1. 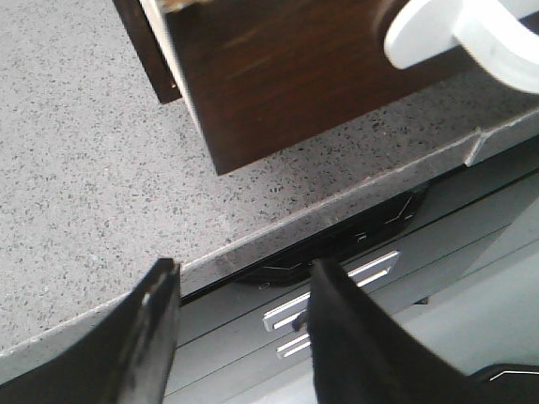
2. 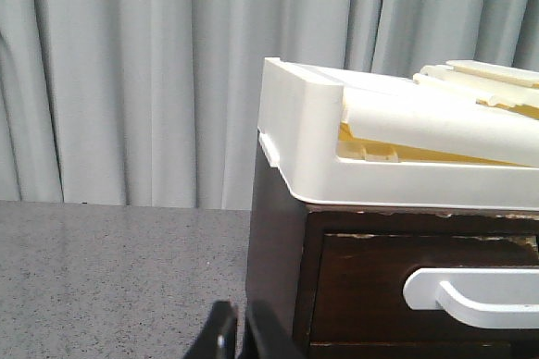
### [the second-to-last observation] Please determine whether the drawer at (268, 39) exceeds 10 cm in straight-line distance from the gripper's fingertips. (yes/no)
no

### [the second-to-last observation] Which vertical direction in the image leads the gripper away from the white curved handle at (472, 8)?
down

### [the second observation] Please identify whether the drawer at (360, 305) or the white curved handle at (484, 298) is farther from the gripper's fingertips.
white curved handle

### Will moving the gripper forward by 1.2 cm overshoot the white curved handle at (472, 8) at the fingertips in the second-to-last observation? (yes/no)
no

